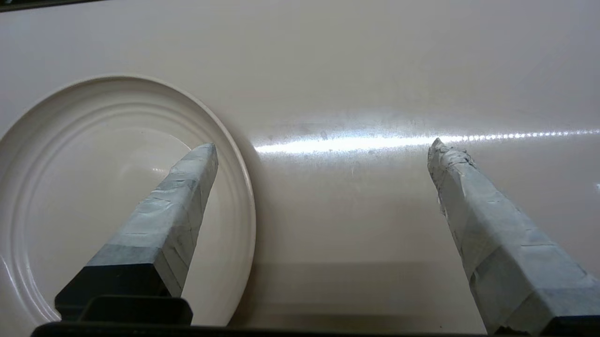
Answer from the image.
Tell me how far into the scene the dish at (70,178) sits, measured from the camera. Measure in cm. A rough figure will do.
23 cm.
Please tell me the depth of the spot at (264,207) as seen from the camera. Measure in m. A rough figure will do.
0.21 m.
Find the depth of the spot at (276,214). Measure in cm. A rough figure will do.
20 cm.
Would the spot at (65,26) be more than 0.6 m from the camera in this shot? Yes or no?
No.
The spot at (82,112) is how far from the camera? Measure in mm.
221 mm.
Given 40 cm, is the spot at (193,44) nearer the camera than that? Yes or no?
Yes.
